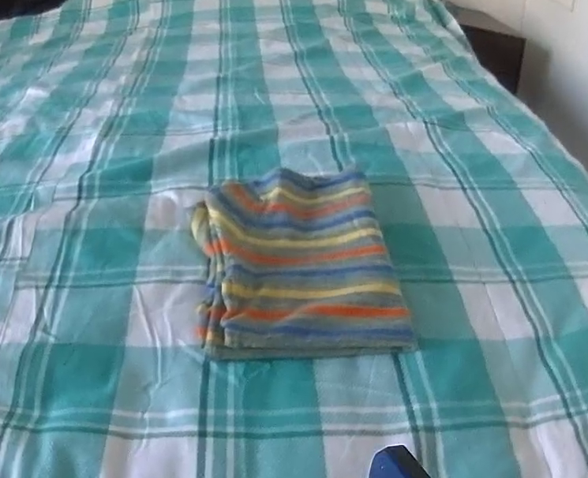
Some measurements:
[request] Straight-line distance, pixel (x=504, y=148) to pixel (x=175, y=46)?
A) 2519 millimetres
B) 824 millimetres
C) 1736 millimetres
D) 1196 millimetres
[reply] B) 824 millimetres
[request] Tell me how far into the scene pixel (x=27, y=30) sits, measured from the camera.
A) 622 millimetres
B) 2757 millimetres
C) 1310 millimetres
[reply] C) 1310 millimetres
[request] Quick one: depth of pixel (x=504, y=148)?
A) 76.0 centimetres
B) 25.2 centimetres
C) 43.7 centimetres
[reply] A) 76.0 centimetres
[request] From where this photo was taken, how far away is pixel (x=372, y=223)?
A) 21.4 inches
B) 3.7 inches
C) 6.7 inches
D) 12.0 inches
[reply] A) 21.4 inches
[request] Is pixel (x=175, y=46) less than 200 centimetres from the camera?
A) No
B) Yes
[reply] B) Yes
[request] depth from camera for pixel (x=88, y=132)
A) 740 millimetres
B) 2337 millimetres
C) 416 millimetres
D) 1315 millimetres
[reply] A) 740 millimetres
